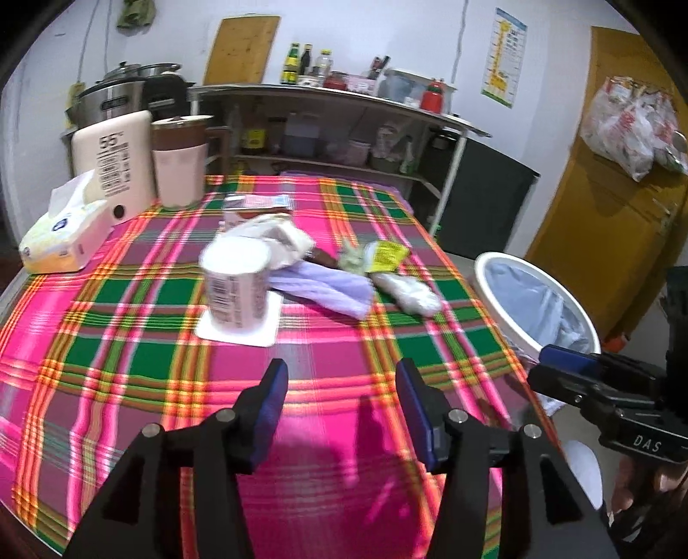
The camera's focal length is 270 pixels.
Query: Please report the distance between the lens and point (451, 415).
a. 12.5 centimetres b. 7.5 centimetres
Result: b
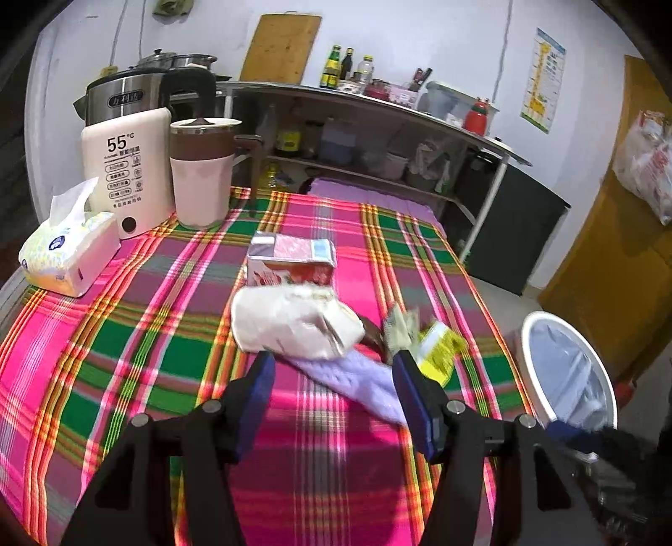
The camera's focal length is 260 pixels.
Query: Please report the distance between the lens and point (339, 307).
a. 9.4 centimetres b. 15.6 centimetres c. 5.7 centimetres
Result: b
